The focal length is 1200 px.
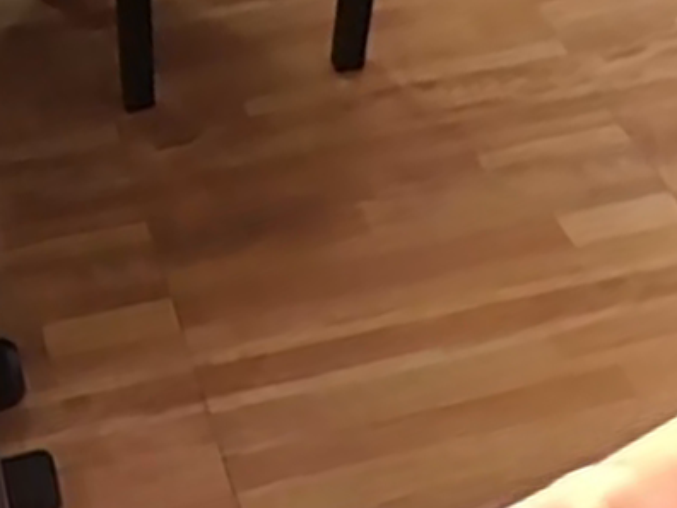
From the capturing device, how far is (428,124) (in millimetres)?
1473

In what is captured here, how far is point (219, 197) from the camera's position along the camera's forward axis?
139.9 cm

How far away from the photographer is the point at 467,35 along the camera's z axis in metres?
1.599

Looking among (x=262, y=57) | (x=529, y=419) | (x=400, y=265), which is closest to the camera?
(x=529, y=419)

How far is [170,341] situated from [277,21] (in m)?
0.521

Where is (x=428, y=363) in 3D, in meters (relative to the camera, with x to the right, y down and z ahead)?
(0.089, 0.112, 1.281)

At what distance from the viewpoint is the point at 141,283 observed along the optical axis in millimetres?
1324

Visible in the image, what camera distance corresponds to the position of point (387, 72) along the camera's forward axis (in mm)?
1536

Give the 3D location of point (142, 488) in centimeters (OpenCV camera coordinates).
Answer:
(-18.6, 22.2, 114.1)

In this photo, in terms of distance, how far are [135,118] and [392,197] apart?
0.329 meters

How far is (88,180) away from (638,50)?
2.362 feet

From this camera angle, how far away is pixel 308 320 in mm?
1307

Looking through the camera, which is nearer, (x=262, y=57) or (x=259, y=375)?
(x=259, y=375)

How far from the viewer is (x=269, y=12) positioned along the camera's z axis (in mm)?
1598

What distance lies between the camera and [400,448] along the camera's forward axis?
1187 mm

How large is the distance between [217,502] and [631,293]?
51.5 cm

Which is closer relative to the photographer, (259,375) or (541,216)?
(259,375)

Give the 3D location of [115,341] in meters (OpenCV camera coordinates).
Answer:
(-0.235, 0.093, 1.258)

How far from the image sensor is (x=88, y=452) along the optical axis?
1161 mm

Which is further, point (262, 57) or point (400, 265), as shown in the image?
point (262, 57)

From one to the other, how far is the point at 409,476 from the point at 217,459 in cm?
18.0

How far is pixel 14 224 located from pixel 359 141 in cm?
41.9

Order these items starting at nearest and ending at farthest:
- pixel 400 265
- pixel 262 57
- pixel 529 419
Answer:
pixel 529 419, pixel 400 265, pixel 262 57
